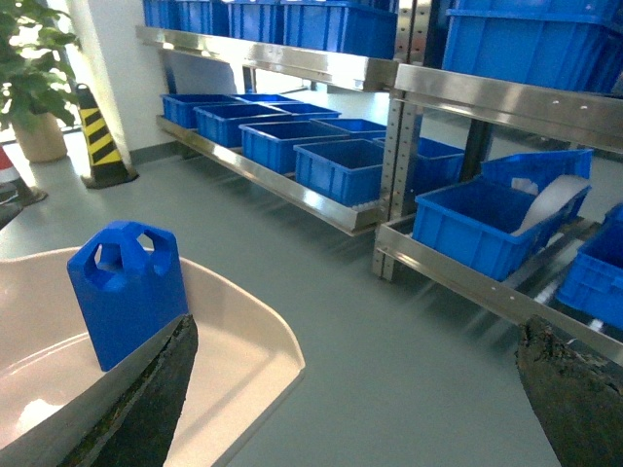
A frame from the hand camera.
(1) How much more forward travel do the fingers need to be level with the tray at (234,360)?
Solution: 3.9 inches.
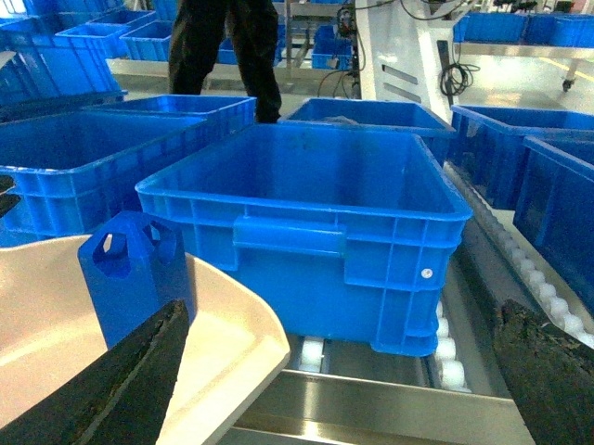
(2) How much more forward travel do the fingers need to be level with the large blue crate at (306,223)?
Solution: 8.5 inches.
